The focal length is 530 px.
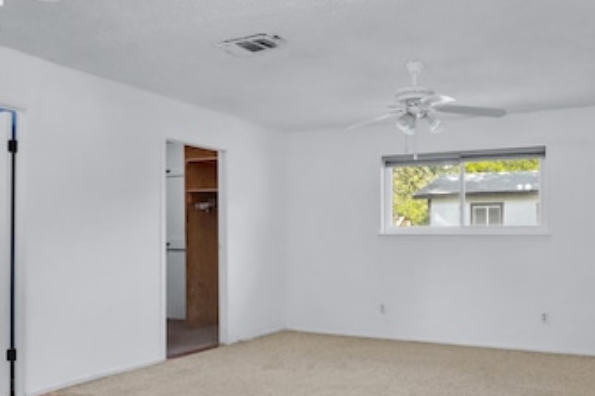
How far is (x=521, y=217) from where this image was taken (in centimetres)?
503

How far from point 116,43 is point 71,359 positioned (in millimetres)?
2261

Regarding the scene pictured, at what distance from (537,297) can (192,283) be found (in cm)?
428

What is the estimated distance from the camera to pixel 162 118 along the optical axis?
16.6 feet

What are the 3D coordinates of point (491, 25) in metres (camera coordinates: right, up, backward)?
(1.13, 1.00, -3.01)

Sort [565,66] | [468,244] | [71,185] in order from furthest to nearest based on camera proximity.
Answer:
[468,244], [71,185], [565,66]

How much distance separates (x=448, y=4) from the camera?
9.11 ft

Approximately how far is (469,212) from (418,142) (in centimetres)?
92

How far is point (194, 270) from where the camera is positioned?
280 inches

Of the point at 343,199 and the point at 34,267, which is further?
the point at 343,199

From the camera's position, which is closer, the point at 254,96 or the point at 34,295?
the point at 34,295

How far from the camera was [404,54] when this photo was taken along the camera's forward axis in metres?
3.58

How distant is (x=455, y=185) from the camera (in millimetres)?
5453

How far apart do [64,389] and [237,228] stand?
7.37 ft

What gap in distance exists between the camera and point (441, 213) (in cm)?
553

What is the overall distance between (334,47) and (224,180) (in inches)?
98.4

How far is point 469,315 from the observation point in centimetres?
512

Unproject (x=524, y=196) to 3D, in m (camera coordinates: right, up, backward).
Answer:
(2.29, 0.02, -5.03)

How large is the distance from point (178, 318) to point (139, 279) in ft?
9.48

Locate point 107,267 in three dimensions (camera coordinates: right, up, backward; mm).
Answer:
(-1442, -565, -4491)

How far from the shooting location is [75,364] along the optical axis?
420 centimetres

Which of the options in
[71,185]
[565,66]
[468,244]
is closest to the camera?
[565,66]

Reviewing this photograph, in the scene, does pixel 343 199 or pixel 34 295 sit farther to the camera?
pixel 343 199
